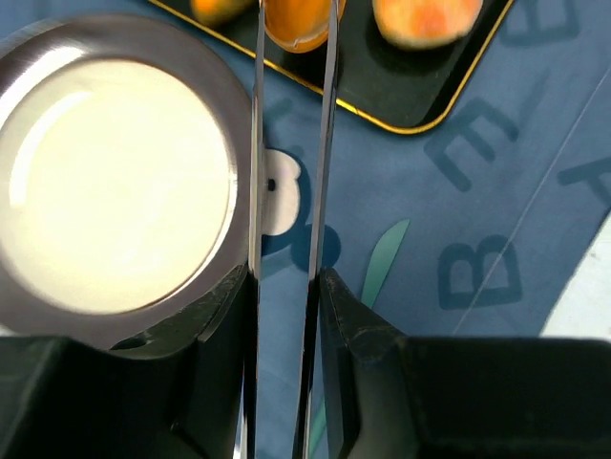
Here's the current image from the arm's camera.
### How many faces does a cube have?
A cube has six faces.

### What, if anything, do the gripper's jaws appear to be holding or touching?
The tips of the jaws are at a rounded orange object at the top edge, but it isn't clear whether they are gripping it.

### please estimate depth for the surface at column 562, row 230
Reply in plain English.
The picture puts the surface at column 562, row 230 at a depth of 0.246 m.

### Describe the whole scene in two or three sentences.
A gripper with two long, thin jaws reaches over a blue surface printed with dark letters. On the left is a round, cream-coloured dish with a dark rim, and at the top is a black tray with a gold edge holding rounded orange and yellowish objects. A teal, knife-like utensil lies near the jaws.

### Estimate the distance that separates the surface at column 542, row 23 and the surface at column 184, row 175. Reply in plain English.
The Euclidean distance from the surface at column 542, row 23 to the surface at column 184, row 175 measures 0.266 m.

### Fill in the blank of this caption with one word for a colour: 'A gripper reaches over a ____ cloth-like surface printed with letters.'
Blue

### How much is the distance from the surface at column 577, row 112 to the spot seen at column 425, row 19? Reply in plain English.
The Euclidean distance from the surface at column 577, row 112 to the spot seen at column 425, row 19 measures 0.122 m.

